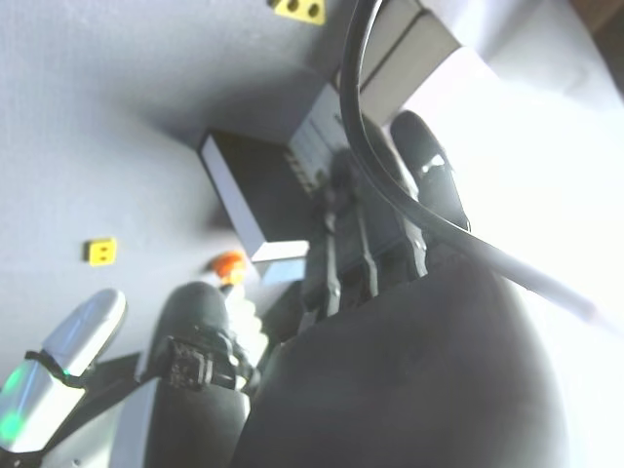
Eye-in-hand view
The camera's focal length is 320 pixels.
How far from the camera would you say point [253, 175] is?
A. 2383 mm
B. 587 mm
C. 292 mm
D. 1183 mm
C

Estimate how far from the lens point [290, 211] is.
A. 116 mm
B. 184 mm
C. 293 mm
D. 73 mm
C

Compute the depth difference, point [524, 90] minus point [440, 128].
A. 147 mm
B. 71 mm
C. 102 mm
C

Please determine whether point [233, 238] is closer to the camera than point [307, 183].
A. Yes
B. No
B

